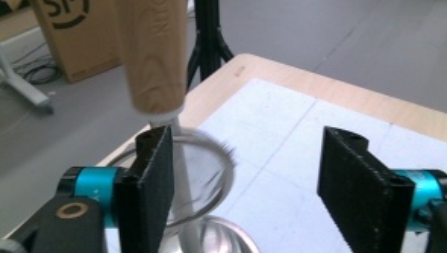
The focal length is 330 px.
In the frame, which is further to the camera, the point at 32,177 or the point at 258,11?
the point at 258,11

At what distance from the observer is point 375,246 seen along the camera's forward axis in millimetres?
76

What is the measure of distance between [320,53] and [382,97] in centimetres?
142.8

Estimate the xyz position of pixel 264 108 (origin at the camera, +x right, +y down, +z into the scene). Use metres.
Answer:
(0.069, -0.031, 0.562)

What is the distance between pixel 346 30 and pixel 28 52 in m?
2.024

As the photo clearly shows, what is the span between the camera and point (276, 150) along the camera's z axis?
0.486 meters

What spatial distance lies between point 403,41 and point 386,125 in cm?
179.5

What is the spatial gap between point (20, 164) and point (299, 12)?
1988 mm

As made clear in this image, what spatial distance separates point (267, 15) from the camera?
7.731 ft

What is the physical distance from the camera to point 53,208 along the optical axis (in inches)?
2.60

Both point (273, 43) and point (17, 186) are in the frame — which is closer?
point (17, 186)

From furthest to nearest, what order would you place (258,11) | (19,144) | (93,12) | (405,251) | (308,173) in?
(258,11) > (93,12) > (19,144) > (308,173) > (405,251)

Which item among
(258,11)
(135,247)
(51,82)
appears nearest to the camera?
(135,247)

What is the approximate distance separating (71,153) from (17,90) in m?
0.565

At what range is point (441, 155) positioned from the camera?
47.5 cm

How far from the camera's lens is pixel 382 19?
2277 mm

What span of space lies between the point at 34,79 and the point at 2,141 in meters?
0.499

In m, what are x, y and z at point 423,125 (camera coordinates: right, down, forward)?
(0.328, -0.002, 0.545)

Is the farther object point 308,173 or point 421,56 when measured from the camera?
point 421,56

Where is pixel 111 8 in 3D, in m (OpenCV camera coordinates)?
(-0.575, -0.605, 1.683)

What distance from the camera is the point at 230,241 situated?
370 millimetres

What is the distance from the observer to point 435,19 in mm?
2270

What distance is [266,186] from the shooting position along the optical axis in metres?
0.437
